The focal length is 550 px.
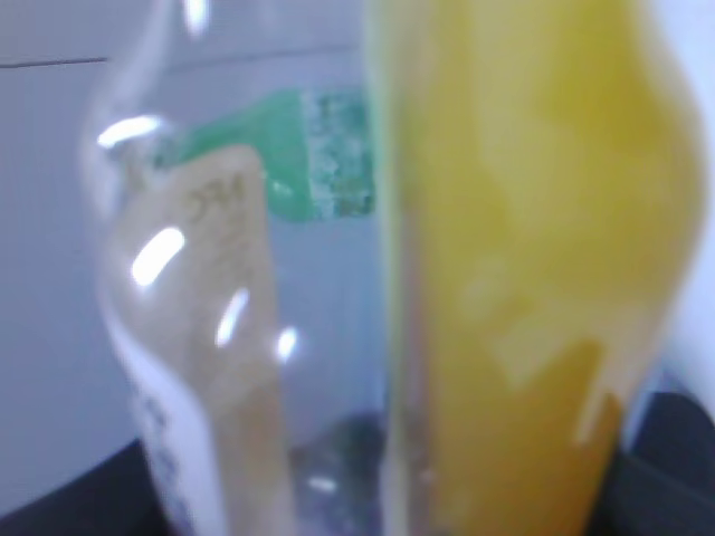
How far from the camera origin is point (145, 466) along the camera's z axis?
0.08 meters

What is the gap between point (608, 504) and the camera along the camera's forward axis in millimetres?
67

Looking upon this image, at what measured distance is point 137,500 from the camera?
6.8 cm

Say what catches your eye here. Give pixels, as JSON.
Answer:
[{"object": "bottle", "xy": [526, 268]}]

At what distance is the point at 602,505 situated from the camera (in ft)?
0.22

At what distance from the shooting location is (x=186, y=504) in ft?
0.25

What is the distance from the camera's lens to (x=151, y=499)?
6.8 centimetres

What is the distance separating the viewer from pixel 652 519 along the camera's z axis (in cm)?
6.3
